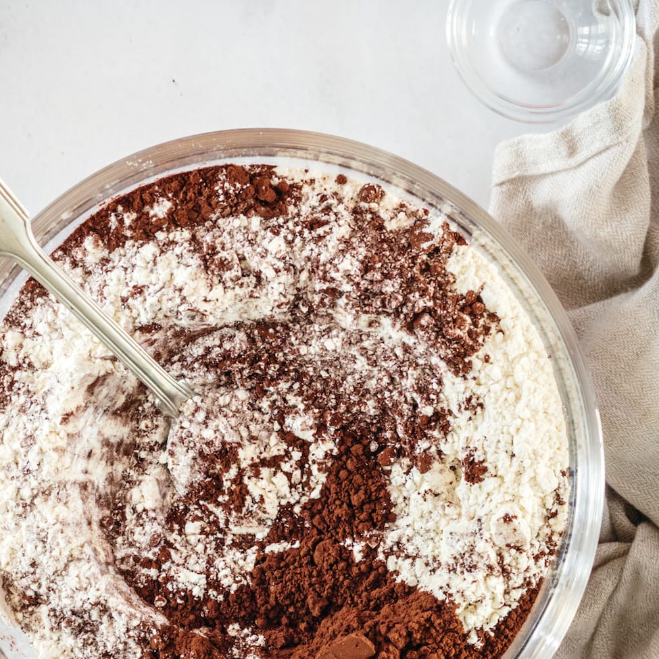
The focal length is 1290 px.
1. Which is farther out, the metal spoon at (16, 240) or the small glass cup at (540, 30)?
My answer is the small glass cup.
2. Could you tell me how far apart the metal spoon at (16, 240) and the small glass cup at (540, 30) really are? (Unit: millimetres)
It's about 254 millimetres.
